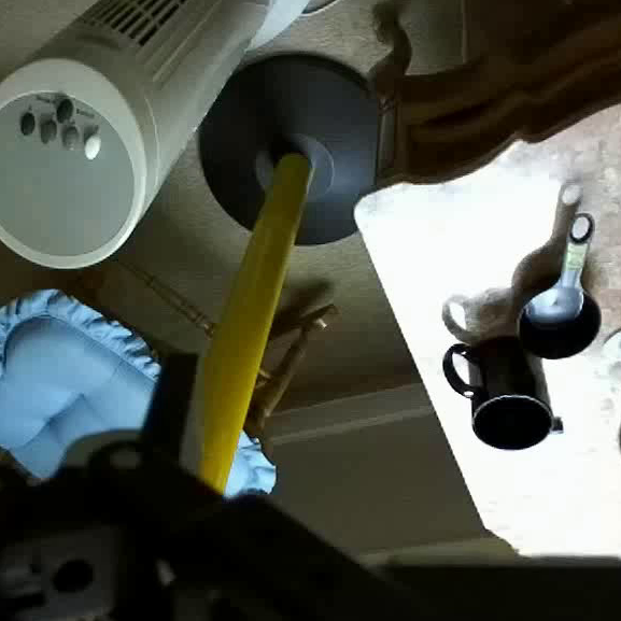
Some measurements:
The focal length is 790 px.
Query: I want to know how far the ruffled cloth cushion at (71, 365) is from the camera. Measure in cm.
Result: About 114.4 centimeters.
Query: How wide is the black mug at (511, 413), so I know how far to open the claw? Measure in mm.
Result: About 82 millimeters.
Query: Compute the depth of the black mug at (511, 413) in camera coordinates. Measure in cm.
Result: About 84.0 centimeters.
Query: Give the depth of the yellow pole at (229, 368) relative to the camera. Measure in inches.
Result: About 34.9 inches.
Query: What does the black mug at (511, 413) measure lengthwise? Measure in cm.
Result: About 12.0 centimeters.
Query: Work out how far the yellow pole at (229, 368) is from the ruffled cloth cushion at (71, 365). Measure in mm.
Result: About 354 millimeters.
